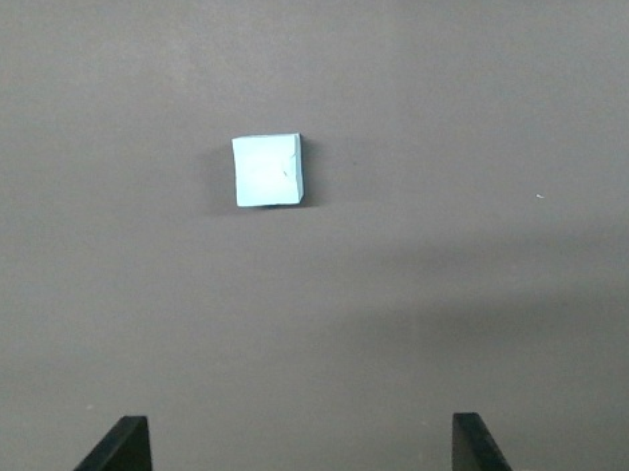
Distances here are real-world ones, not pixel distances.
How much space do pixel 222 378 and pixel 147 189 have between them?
224mm

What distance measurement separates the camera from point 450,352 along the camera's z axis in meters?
0.568

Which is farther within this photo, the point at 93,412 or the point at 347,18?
the point at 93,412

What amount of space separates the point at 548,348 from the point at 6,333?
0.607 metres

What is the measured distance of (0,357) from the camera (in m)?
0.596

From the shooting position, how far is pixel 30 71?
0.526 meters

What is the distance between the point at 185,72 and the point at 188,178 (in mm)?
104

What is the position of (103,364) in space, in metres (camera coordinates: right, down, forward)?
(-0.239, 0.147, 0.591)

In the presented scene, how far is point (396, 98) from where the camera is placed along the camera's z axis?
51.4 cm

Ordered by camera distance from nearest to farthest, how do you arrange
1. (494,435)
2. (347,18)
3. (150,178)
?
(347,18), (150,178), (494,435)

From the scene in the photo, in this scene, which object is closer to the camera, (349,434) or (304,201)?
(304,201)

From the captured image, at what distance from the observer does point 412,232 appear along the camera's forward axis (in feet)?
1.777

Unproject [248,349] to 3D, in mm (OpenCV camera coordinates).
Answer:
(-73, 128, 579)

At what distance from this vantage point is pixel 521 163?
0.521 metres

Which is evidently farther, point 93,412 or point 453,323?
point 93,412

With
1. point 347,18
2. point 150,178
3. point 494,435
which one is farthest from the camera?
point 494,435

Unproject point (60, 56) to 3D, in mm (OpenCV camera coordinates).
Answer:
(-248, -175, 522)

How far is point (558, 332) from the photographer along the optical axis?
21.92 inches

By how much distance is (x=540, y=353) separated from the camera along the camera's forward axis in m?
0.563

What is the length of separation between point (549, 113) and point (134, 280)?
46.5 centimetres

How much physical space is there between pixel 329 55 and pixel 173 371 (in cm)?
38.1

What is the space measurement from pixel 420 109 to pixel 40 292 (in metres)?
0.451

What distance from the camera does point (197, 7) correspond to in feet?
1.660
